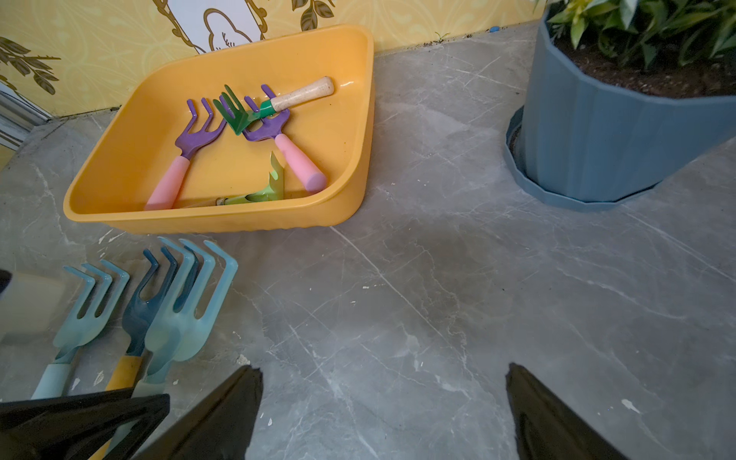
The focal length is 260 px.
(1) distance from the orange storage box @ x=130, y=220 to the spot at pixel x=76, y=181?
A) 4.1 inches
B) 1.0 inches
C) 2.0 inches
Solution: A
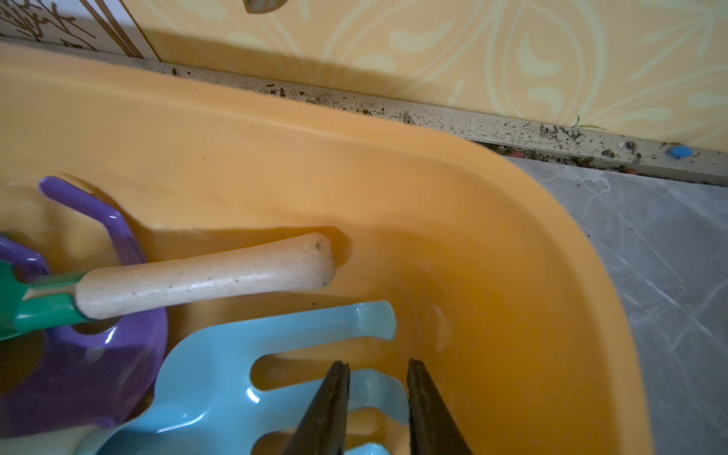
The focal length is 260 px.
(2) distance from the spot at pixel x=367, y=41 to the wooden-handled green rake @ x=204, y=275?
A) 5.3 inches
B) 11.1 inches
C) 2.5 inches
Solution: A
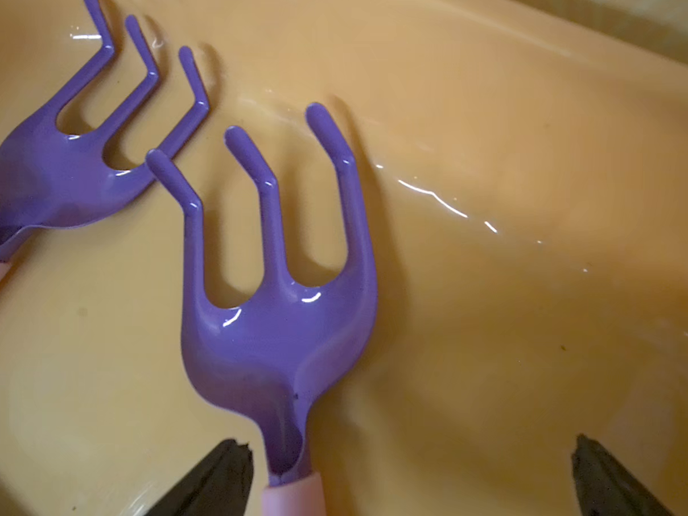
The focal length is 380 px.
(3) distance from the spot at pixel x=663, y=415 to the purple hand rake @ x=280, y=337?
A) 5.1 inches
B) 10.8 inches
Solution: A
